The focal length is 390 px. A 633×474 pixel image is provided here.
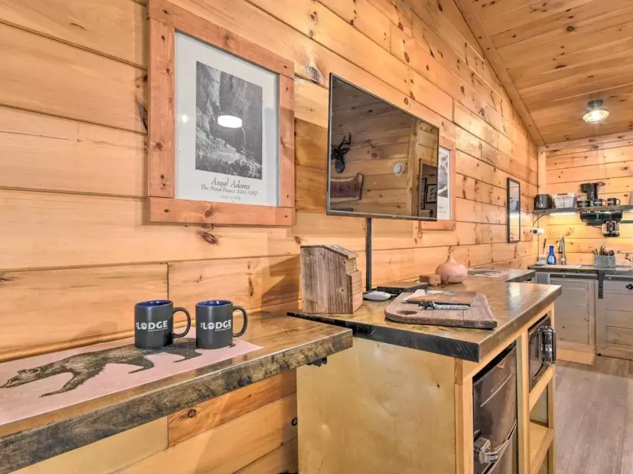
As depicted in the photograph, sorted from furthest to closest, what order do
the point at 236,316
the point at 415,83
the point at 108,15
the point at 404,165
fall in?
the point at 415,83 → the point at 404,165 → the point at 236,316 → the point at 108,15

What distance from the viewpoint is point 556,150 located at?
4536 mm

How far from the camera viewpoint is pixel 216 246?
119 cm

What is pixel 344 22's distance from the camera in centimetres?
170

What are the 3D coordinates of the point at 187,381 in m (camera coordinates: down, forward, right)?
(0.24, 0.65, -0.21)

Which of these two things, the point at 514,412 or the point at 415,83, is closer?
the point at 514,412

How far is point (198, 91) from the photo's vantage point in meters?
1.13

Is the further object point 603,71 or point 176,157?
point 603,71

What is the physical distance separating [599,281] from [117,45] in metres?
4.15

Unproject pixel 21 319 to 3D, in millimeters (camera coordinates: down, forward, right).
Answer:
(173, 843, -619)

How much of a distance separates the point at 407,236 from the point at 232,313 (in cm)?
143

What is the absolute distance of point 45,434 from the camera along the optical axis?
1.67 feet

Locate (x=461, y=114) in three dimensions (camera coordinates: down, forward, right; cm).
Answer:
(-87, 273, 103)

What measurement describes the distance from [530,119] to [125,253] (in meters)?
4.27

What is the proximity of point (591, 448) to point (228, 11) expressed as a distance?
273 centimetres

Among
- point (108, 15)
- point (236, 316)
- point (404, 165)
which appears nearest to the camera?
point (108, 15)

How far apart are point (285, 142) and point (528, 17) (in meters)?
2.43

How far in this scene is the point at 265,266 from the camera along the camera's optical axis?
1.34 meters

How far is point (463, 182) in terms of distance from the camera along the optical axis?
2731 mm

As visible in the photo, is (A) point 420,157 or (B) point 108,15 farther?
(A) point 420,157

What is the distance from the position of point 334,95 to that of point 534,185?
4.06 m

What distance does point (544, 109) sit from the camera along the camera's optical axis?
3820 mm

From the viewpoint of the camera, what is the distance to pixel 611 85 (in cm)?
327
